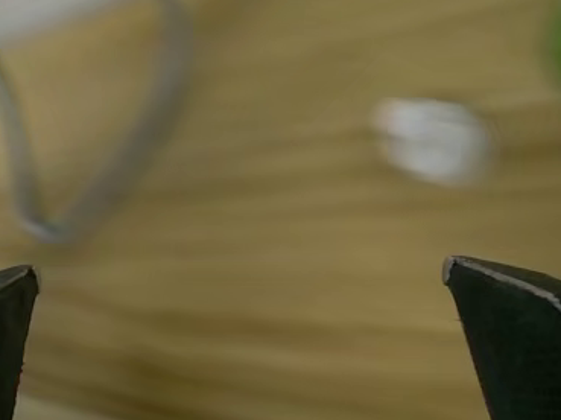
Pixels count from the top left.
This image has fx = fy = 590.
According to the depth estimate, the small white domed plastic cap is 206mm from the camera.
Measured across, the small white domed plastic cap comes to 29mm.
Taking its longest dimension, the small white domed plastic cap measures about 41mm.
